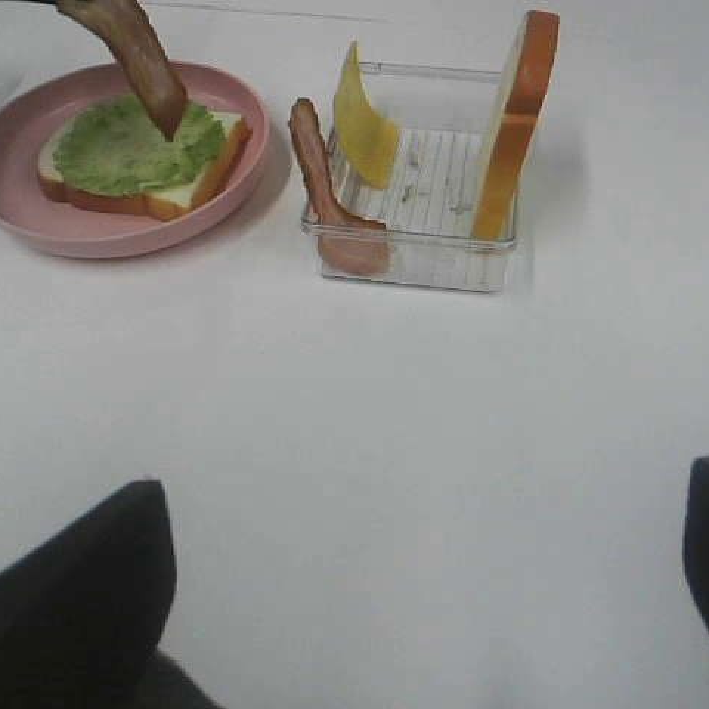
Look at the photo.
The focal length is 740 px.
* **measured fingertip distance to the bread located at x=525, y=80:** 345mm
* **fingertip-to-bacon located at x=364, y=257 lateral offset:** left by 27mm
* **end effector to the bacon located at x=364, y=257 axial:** 349mm
